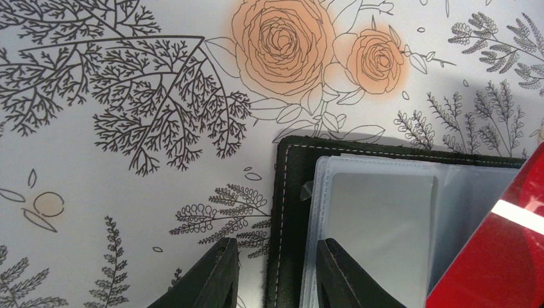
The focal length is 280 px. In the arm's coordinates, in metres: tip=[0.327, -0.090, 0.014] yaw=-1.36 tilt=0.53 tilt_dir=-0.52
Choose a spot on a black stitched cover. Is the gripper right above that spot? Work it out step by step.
Black stitched cover: at (291, 192)
Where the gripper would land: (271, 245)
Gap right in the picture ≈ 0.008 m
Gap up in the picture ≈ 0.020 m
Picture right, in the arm's axes = (cos(yaw), sin(yaw)) = (cos(-1.36), sin(-1.36)) = (0.209, -0.978)
Picture up, in the arm's axes = (-sin(yaw), cos(yaw)) = (0.978, 0.209)
Move = gap right × picture right + gap up × picture up = 0.008 × (0.209, -0.978) + 0.020 × (0.978, 0.209) = (0.021, -0.004) m
Goal = tip + move = (0.327, -0.090) + (0.021, -0.004) = (0.348, -0.094) m
Length of the move = √(0.021² + (-0.004)²) = 0.021 m
Lined up (within 0.02 m)? 0.021 ≥ 0.02, so no
